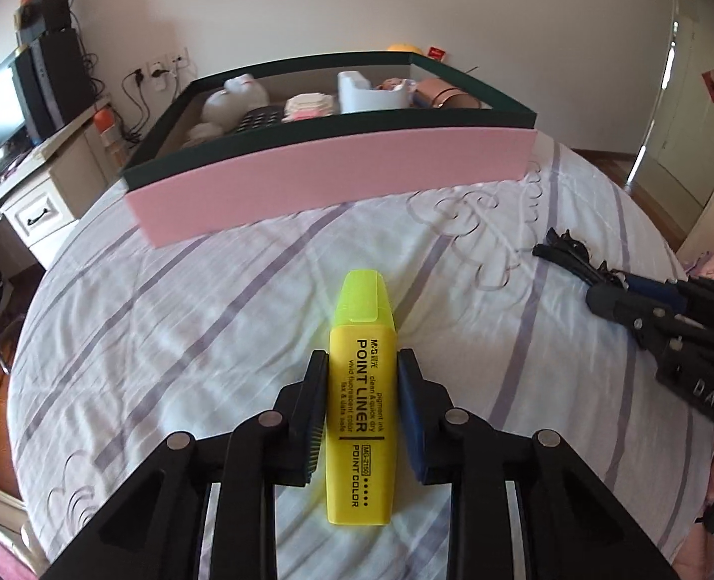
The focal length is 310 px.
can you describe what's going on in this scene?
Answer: a black gripper is positioned around a highlighter on a table covered with a white striped cloth. behind it is an open box with a pink side and dark green rim, holding assorted items. another black gripper is partly visible on the right, and there's a white desk with drawers on the left.
Report the depth value at the yellow highlighter @ (362, 401). Answer in centimetres.
Answer: 9.9cm.
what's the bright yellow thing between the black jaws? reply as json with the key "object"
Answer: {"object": "highlighter"}
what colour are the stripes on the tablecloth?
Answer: greyish purple
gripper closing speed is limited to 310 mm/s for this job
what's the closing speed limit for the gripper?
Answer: the gripper's closing speed is limited to 310 mm/s.
